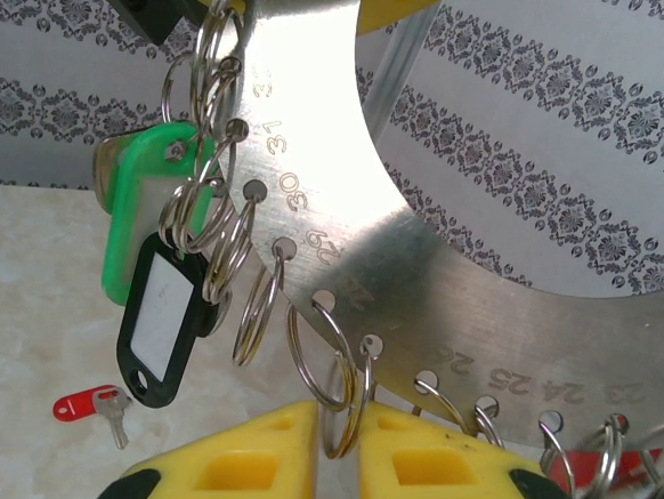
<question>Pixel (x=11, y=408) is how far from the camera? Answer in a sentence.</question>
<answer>In camera coordinates, pixel (x=11, y=408) has a depth of 32.3 centimetres.</answer>
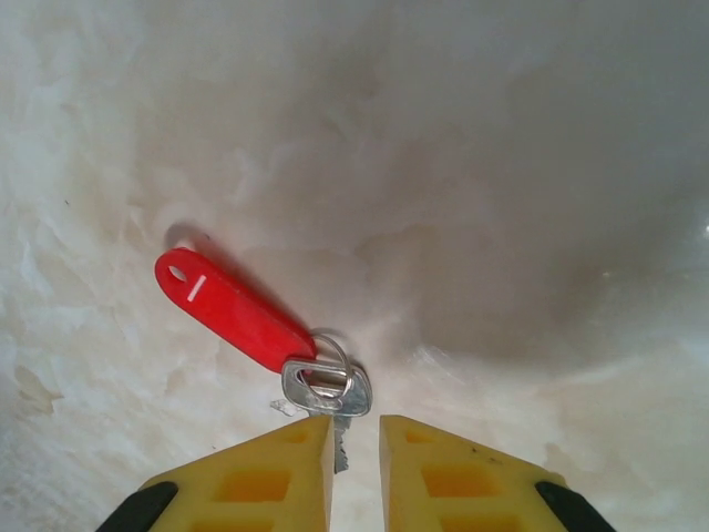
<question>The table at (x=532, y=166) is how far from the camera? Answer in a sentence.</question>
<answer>In camera coordinates, the table at (x=532, y=166) has a depth of 7.0 centimetres.</answer>
